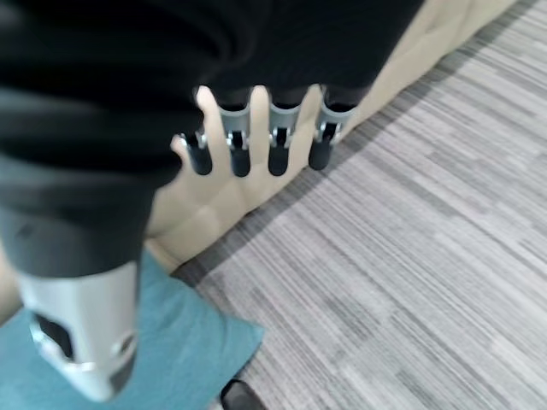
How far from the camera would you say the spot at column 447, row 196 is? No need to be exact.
Depth: 60 centimeters.
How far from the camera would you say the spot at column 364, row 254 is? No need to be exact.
Depth: 56 centimeters.
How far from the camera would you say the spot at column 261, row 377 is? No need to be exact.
Depth: 48 centimeters.
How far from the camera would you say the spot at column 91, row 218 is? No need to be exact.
Depth: 6 centimeters.
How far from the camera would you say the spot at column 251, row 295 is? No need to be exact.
Depth: 55 centimeters.
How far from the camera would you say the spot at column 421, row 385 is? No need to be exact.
Depth: 45 centimeters.
